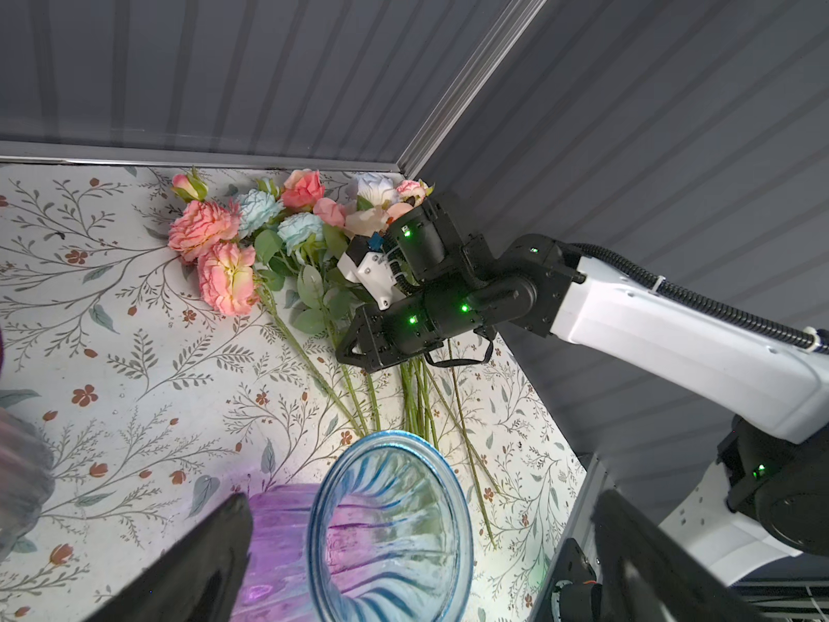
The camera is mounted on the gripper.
gripper advance to level with the pale blue flower near (303,225)	15.5 inches
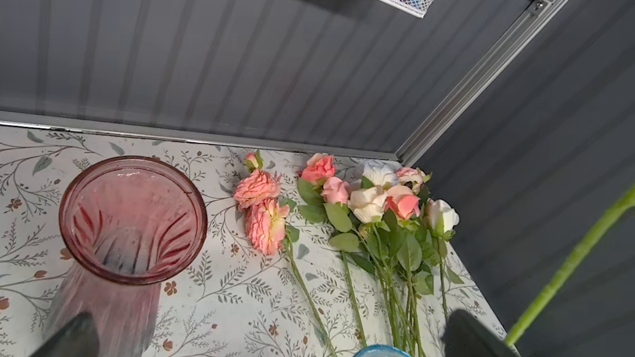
gripper advance to level with the pink vase	6.5 inches
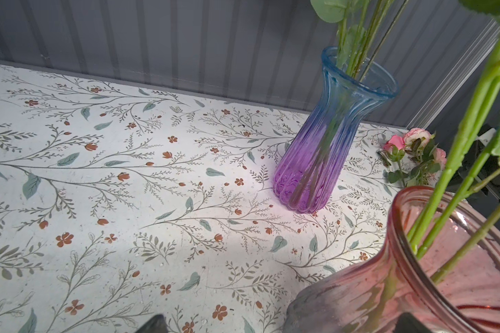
gripper advance to level with the pink vase	1.5 inches
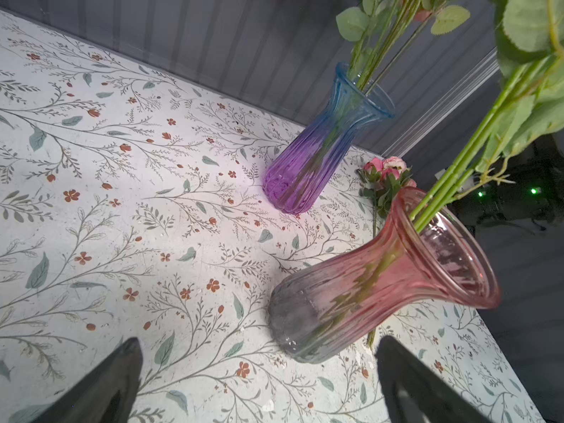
gripper advance to level with the pink vase near (331,303)	4.4 inches
